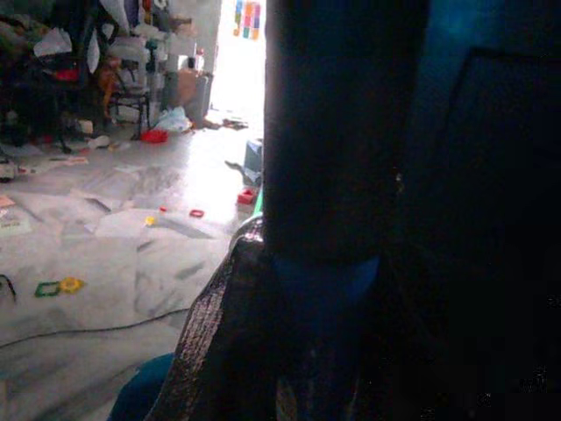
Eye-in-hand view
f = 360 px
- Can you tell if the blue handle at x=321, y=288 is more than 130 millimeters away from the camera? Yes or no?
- No.
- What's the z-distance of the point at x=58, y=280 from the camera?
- 1330 millimeters.
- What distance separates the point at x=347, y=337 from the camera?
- 73 millimeters.
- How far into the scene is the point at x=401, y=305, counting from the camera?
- 64 millimeters.
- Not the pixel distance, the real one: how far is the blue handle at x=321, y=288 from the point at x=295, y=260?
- 8 millimeters.
